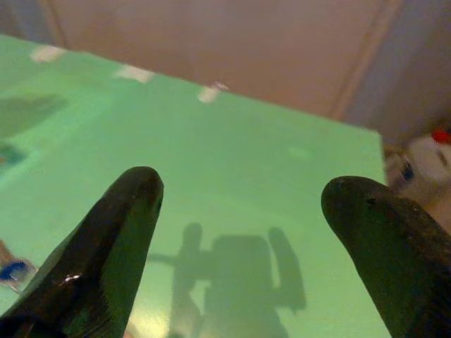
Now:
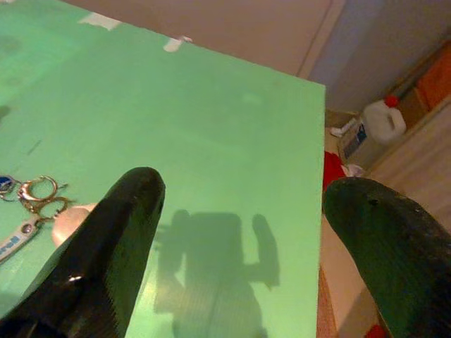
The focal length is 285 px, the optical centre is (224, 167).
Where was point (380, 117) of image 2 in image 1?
[428, 154]
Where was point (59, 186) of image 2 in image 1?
hidden
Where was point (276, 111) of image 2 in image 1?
[326, 166]
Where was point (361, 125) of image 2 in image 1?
[407, 163]
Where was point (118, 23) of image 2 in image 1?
[152, 75]
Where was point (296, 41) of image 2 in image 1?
[330, 78]
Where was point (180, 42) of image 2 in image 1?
[215, 91]
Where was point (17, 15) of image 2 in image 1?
[54, 74]
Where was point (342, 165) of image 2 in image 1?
hidden
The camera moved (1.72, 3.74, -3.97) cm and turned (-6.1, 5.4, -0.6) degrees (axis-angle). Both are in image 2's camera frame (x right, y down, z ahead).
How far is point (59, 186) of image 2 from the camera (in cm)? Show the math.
Same point in image 1: hidden, so can't triangulate
Estimated depth ≈ 24.8 cm
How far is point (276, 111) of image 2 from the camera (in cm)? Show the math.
Same point in image 1: (326, 166)
Lens distortion: small
Corrected for the turn = (326, 166) rotated by (6.1, -5.4, 0.6) degrees = (297, 137)
Disparity in y = 137 - 111 = 26 px
Pixels from centre = 137 - 167 = -30 px
Depth = (focal length · move down - pixels from centre · move ahead) / disparity = (285 · 3.74 - (-30) · (-3.97)) / 26 = (1065.9 - 119.1) / 26 = 946.8 / 26 = 36.4 cm
